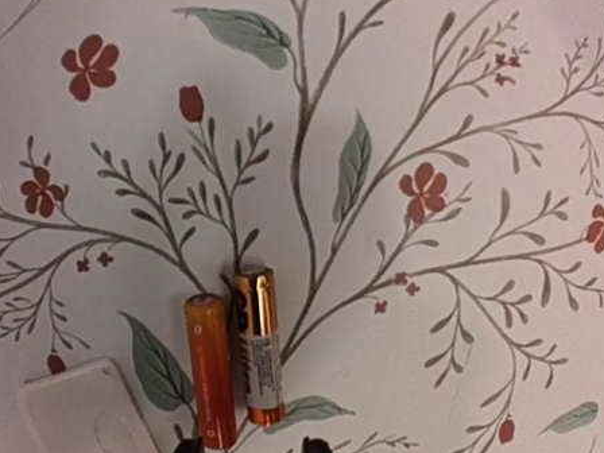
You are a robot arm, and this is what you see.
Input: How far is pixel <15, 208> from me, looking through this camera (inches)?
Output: 4.2 inches
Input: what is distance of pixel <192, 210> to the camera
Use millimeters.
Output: 115 millimeters
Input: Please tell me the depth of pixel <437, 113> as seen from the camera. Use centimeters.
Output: 12.3 centimeters
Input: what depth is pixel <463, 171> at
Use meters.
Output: 0.126 meters
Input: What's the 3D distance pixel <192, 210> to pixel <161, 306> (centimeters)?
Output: 2.7 centimeters
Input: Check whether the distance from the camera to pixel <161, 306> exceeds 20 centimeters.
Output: no
